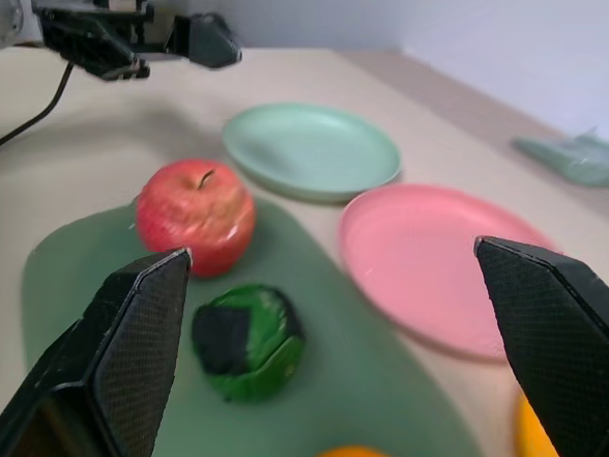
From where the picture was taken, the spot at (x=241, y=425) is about 212 mm away.
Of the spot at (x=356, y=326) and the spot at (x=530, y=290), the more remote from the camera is the spot at (x=356, y=326).
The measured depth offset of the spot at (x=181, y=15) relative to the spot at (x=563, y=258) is 204 mm.
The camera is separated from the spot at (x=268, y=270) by 302 mm.
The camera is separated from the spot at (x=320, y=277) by 306 mm.
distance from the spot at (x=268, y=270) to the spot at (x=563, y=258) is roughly 238 mm
